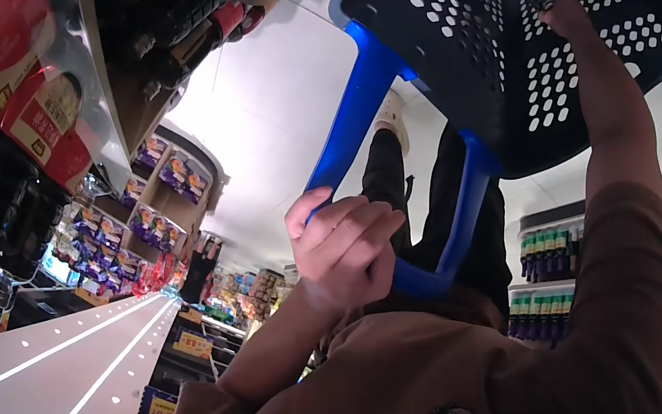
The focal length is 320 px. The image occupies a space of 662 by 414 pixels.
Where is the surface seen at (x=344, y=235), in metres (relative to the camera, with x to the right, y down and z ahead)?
(0.011, 0.023, 0.252)

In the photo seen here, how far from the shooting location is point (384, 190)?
2.758 feet

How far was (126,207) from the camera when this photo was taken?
7.739 feet

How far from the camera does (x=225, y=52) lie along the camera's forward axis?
1362 millimetres

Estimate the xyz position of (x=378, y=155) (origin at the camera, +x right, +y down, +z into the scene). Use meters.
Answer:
(0.158, -0.171, 1.023)

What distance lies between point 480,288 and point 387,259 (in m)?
0.273

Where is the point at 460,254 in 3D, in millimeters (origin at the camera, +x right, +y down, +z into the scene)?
(162, 60, 369)

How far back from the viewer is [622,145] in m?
0.185

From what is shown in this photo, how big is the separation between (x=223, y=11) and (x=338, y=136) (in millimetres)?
364

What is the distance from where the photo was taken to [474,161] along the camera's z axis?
0.397 meters

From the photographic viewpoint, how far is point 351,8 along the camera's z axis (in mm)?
299

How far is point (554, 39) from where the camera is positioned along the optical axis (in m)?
0.438

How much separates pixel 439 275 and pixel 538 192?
150.3cm

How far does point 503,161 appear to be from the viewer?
0.444 metres

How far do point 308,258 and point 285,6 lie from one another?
109.9 cm

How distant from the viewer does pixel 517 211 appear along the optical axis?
178.2cm
